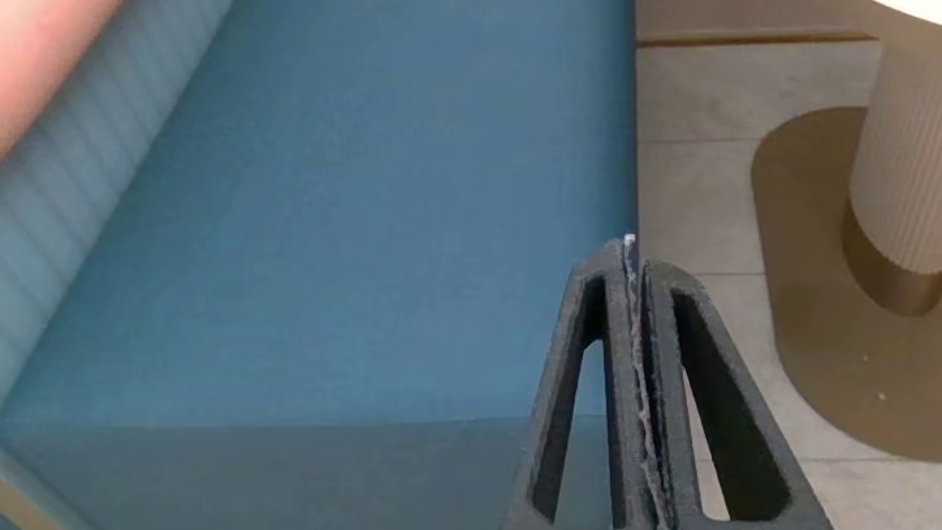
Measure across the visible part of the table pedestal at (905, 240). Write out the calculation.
Real size ≈ 48.3 cm
Opposite edges: (880, 69), (937, 460)
Size in pixels = √((937 − 880)² + (460 − 69)²) = 395 px
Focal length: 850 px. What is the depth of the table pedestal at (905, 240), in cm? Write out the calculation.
Depth = focal length × real size ÷ size in pixels = 850 × 48.3 ÷ 395 = 103.9 cm
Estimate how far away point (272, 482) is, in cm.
70.1
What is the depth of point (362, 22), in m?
0.967
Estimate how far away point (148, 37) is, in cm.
86.7
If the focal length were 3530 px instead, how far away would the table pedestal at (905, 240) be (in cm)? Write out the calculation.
Depth = focal length × real size ÷ size in pixels = 3530 × 48.3 ÷ 395 = 431.6 cm
